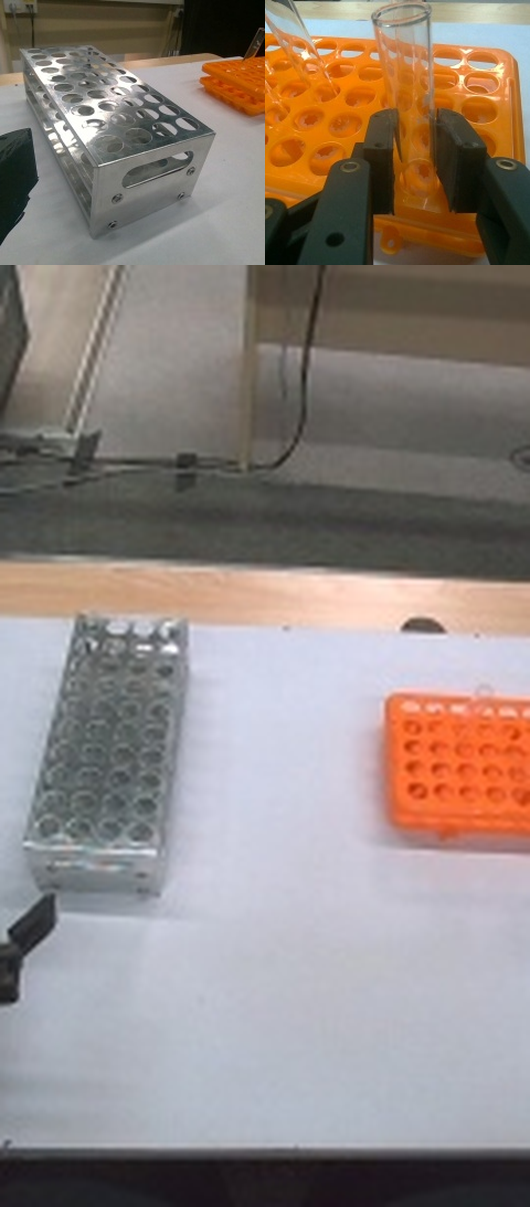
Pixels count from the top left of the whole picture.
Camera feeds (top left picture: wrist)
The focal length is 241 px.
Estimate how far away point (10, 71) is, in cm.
151.7
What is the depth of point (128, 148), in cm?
15.9
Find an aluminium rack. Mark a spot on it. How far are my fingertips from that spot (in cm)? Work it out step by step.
Where the fingertips would meet: pixel (148, 136), depth ~ 11.2 cm
Aluminium rack: pixel (114, 116), depth ~ 19.1 cm
Ahead = object depth - fingertip depth = 19.1 - 11.2 = 7.9 cm
Right of the fingertips ~ -2.0 cm
Down from the fingertips ~ -1.5 cm
Straight-line distance = sqrt(ahead**2 + right**2 + down**2) = sqrt(7.9**2 + (-2.0)**2 + (-1.5)**2) = 8.3 cm
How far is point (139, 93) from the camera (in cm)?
23.2
